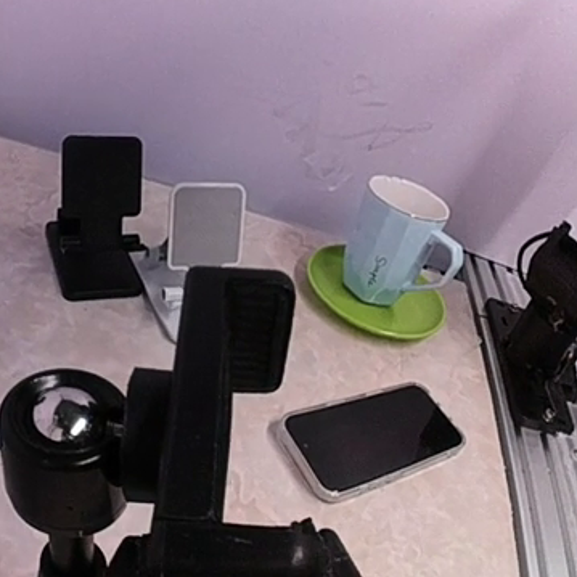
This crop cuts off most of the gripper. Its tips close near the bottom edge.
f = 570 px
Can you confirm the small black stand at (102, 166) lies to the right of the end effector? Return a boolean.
false
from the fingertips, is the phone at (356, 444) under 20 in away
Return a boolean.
true
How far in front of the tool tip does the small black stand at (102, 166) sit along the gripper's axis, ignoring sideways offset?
38.4 cm
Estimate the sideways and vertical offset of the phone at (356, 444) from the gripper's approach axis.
9.8 cm to the right / 19.3 cm down
